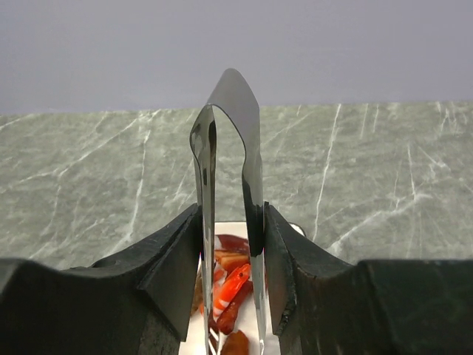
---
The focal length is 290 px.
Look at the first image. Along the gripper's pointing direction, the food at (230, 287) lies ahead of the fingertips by 0.7 inches.
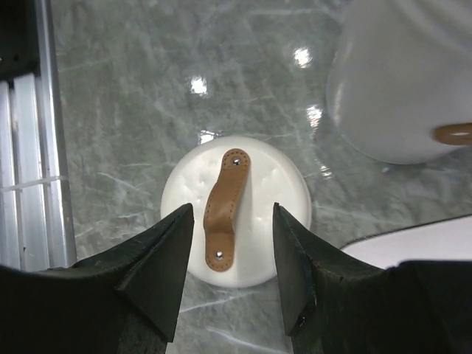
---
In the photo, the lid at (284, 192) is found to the right of the gripper.
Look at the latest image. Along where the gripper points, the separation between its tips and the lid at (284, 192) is 1.5 inches.
